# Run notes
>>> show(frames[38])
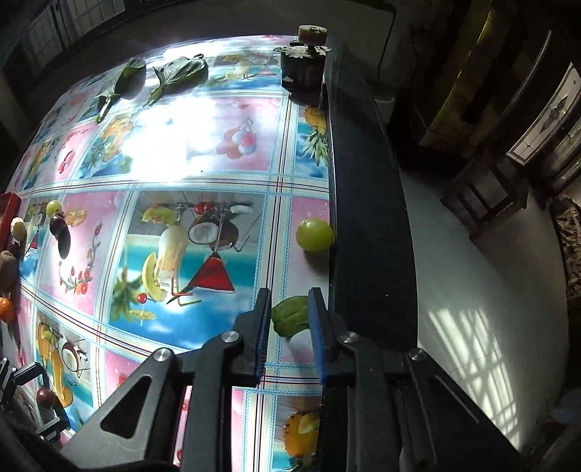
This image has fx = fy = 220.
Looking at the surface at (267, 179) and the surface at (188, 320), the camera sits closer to the surface at (188, 320).
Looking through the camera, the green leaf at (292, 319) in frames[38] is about 14.1 cm away.
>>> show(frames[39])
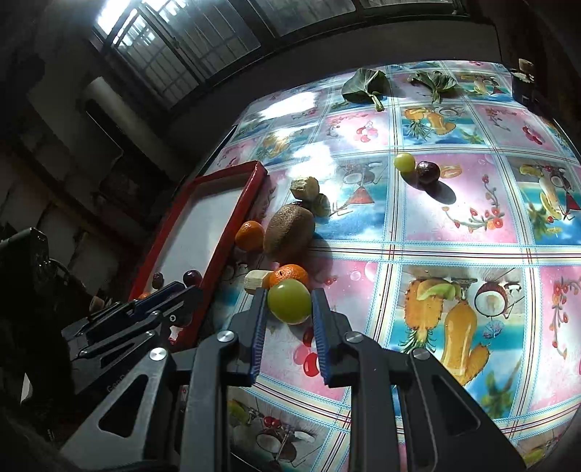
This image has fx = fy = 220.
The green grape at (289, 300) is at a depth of 10.9 cm.
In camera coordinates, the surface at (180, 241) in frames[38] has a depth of 16.2 cm.
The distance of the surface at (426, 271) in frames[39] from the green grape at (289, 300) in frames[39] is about 12.4 cm.
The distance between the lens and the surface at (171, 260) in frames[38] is 15.6 cm.
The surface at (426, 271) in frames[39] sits 15.9 cm from the camera.
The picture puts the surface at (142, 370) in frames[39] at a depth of 5.3 cm.
